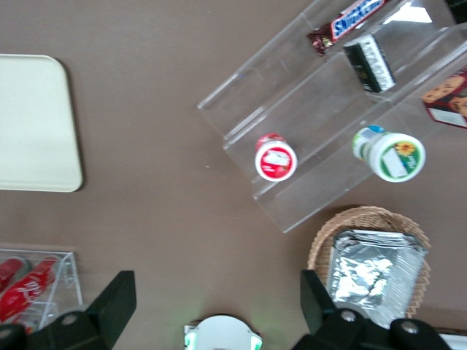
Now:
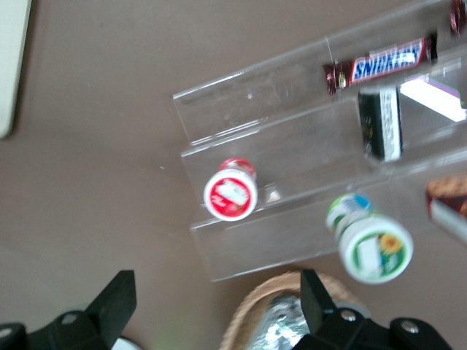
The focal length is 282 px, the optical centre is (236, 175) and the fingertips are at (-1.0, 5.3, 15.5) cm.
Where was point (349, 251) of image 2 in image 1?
[378, 164]
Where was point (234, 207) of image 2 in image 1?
[282, 168]
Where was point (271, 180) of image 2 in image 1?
[299, 142]
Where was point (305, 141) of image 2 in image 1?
[315, 101]
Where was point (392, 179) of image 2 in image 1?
[393, 103]
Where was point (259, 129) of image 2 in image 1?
[276, 105]
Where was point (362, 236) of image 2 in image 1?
[383, 150]
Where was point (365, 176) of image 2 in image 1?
[372, 109]
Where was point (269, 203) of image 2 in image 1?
[305, 157]
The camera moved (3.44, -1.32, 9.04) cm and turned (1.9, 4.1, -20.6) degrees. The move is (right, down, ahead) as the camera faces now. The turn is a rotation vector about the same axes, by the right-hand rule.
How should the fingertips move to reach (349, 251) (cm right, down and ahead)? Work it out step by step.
In image 1: (378, 164)
Lens distortion: small
Without the rotation = (378, 164) rotated by (-1.9, -4.1, 20.6) degrees = (348, 219)
Parallax in y = 219 − 251 = -32 px
Pixels from centre = 219 − 175 = 44 px
Depth = (focal length × move down − pixels from centre × move ahead) / parallax = (282 × (-1.32) − 44 × 9.04) / (-32) = (-372.24 − 397.76) / (-32) = -770 / (-32) = 24.1 cm
Right of the camera = (x − centre x) × depth / focal length = (349 − 236) × 24.1 / 282 = 9.7 cm
Down from the camera = (y − centre y) × depth / focal length = (251 − 175) × 24.1 / 282 = 6.5 cm
Offset = (right, down, depth) − fingertips = (9.7, 6.5, 24.1) − (-1.0, 5.3, 15.5) = (10.7, 1.2, 8.6) cm
Between the fingers? no
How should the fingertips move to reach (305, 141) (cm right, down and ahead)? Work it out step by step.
In image 1: (315, 101)
Lens distortion: small
Without the rotation = (315, 101) rotated by (-1.9, -4.1, 20.6) degrees = (312, 140)
Parallax in x = 312 − 305 = 7 px, too small to triangulate
Depth by eye ≈ 36.7 cm
Right of the camera = (x − centre x) × depth / focal length = (305 − 236) × 36.7 / 282 = 9.0 cm
Down from the camera = (y − centre y) × depth / focal length = (141 − 175) × 36.7 / 282 = -4.4 cm
Offset = (right, down, depth) − fingertips = (9.0, -4.4, 36.7) − (-1.0, 5.3, 15.5) = (10.0, -9.7, 21.2) cm
Between the fingers? no
